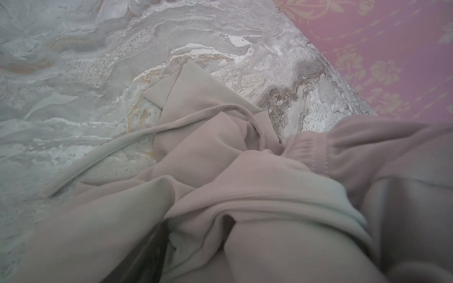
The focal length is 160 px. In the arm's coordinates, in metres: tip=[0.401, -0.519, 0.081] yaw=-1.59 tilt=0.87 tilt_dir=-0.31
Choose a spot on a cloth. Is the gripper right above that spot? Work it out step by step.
Cloth: at (301, 236)
Going straight down, the gripper lands at: (201, 220)
Offset right in the image ≈ 0.017 m
Offset up in the image ≈ 0.003 m
Image right, in the arm's axes = (cos(yaw), sin(yaw)) = (cos(-1.59), sin(-1.59)) = (-0.019, -1.000)
Image up, in the arm's axes = (-sin(yaw), cos(yaw)) = (1.000, -0.019)
Move = offset right × image right + offset up × image up = 0.017 × (-0.019, -1.000) + 0.003 × (1.000, -0.019) = (0.003, -0.017) m
New position = tip + move = (0.401, -0.519) + (0.003, -0.017) = (0.404, -0.536) m
Distance to move = √(0.003² + (-0.017)²) = 0.017 m
Lined up (within 0.02 m)? 0.017 < 0.02, so yes
